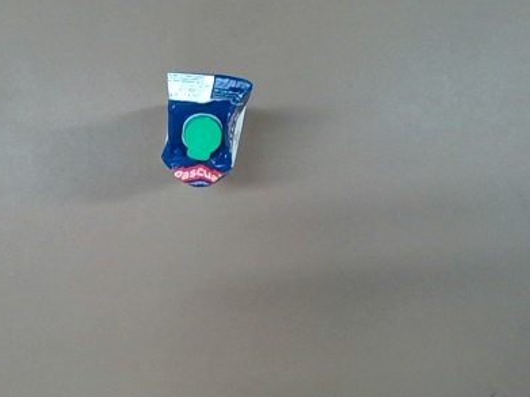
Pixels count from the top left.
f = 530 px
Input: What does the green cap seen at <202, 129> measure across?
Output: roughly 3.2 cm
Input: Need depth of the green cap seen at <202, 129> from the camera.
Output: roughly 42.2 cm
